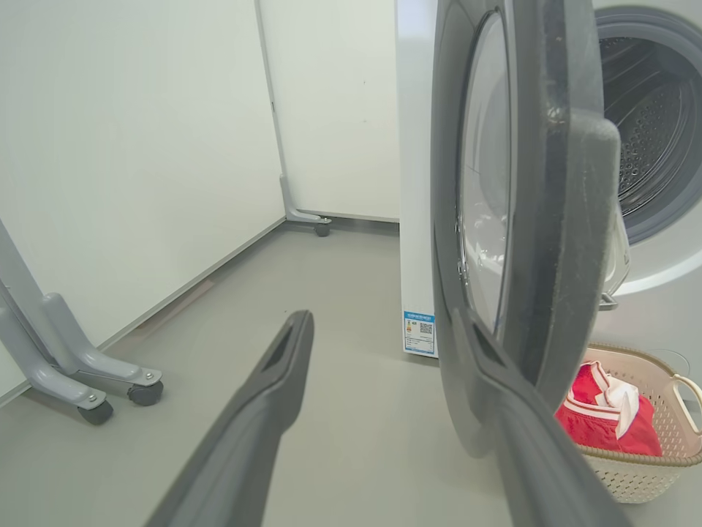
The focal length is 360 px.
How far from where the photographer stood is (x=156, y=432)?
662 mm

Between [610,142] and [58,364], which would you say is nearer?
[610,142]

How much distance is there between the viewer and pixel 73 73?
0.726 metres

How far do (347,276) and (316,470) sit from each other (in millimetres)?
631

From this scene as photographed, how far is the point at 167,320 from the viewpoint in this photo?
3.089ft

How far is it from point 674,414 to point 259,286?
97.0 cm

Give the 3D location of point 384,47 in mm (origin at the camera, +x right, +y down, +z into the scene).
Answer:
(101, -636, 1069)

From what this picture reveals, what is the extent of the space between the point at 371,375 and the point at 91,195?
2.299 feet

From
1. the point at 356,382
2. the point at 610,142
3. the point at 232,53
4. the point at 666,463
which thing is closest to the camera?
the point at 610,142

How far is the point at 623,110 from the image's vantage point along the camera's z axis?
440 millimetres

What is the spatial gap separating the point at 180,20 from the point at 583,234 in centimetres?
111.1

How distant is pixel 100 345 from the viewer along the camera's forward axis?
829mm

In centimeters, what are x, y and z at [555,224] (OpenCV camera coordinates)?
(8.0, -1.5, 13.4)

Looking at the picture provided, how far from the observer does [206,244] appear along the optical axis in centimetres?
110.3

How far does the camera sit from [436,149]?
0.501m

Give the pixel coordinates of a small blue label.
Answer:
(419,332)

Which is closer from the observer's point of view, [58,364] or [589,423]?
[589,423]

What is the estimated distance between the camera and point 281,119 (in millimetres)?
1305
